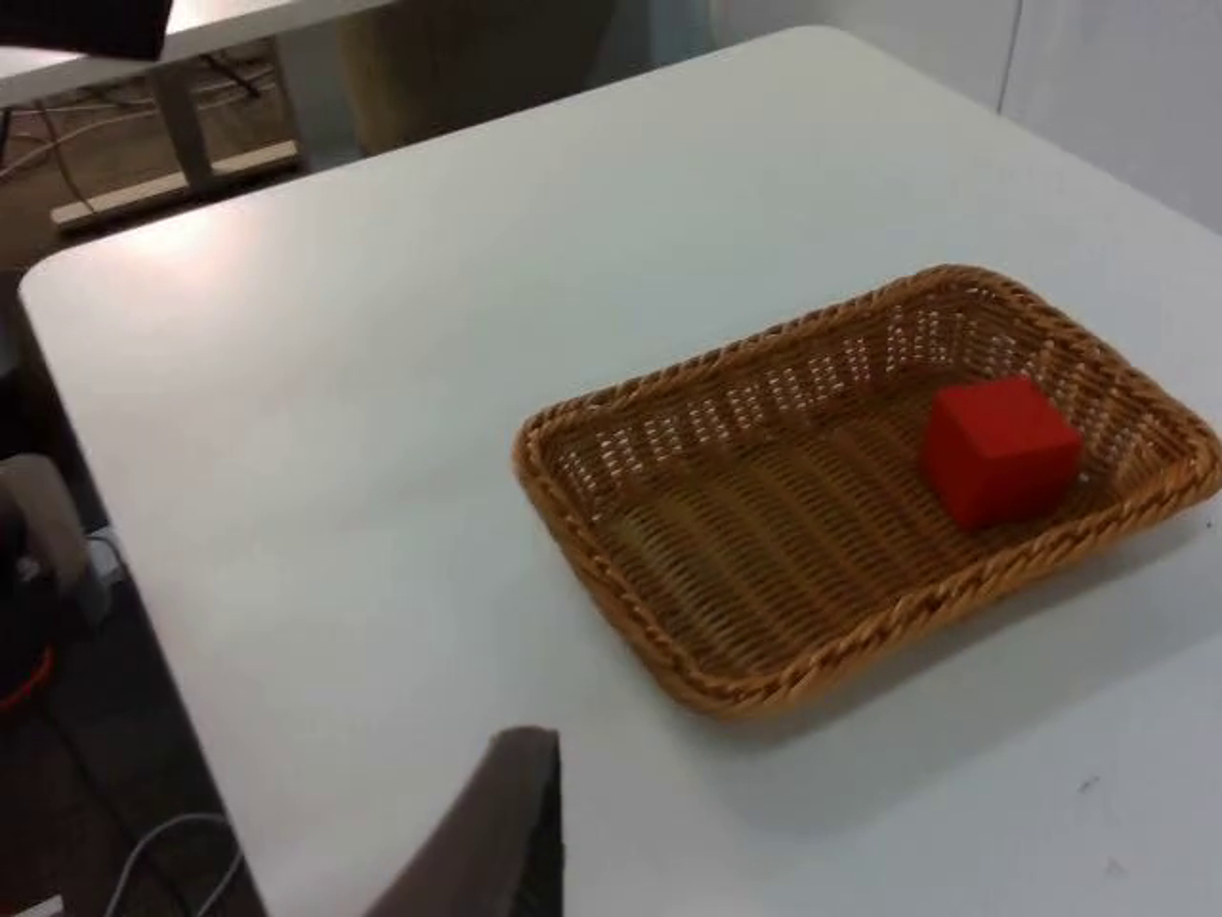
Input: If only the left half of the picture were kept, would the cube near [997, 449] be cropped out?
Output: Yes.
Input: If the camera turned away from the cube near [997, 449] by mistake, from which edge of the view would the cube near [997, 449] leave, right or left?
Output: Right.
